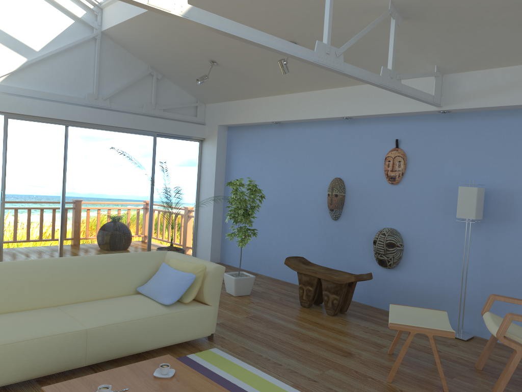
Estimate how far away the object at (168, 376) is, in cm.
269.2
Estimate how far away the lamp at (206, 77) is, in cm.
586.3
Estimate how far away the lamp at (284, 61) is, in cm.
486.8
